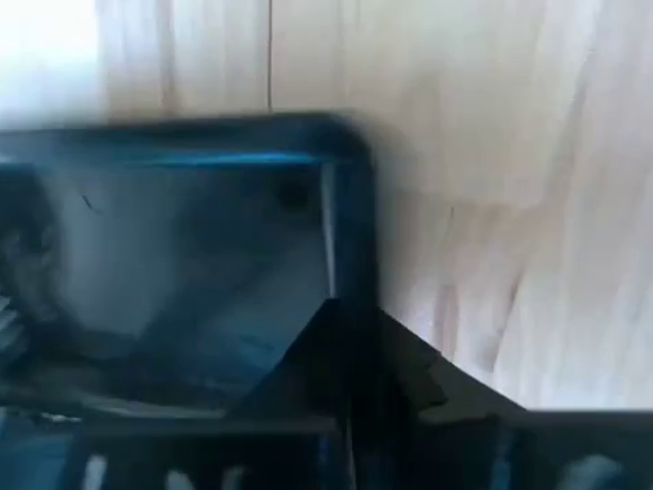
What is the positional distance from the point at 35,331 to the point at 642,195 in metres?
0.20

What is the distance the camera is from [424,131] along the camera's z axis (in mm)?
104

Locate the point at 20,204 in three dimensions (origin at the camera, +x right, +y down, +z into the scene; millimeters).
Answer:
(-103, -13, 144)

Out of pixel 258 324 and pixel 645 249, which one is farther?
pixel 258 324

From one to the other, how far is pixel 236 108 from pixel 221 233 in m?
0.04

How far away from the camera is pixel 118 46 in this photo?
0.12 metres

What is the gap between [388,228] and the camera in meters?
0.12

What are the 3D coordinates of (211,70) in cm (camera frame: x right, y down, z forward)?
(-3.0, -4.5, 11.4)

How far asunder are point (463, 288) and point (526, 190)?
0.03 meters

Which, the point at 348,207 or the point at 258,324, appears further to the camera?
the point at 258,324

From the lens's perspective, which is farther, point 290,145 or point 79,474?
point 290,145

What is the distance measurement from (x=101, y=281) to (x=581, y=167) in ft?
0.47

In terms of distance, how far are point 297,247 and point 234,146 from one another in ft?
0.11

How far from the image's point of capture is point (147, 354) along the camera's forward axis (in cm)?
15.5

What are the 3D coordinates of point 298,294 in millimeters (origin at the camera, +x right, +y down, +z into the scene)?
(-8, 15, 131)

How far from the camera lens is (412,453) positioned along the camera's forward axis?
62 millimetres

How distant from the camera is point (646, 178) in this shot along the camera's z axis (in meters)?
0.09

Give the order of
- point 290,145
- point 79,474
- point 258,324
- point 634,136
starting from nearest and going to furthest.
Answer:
1. point 79,474
2. point 634,136
3. point 290,145
4. point 258,324

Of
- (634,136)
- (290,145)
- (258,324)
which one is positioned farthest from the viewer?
(258,324)

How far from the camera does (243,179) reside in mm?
122

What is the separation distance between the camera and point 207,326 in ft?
0.47

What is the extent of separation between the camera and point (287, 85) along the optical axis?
0.11 m

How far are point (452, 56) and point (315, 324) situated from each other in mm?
63
